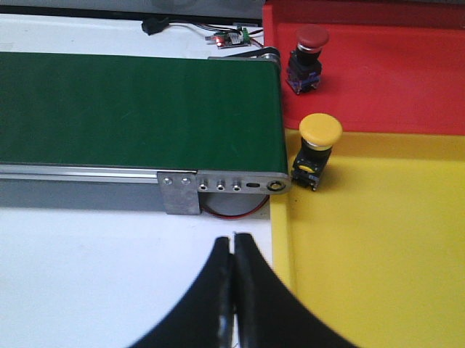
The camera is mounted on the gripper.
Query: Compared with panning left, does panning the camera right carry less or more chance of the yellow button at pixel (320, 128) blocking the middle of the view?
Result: more
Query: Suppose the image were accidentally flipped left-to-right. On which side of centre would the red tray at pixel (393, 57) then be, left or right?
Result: left
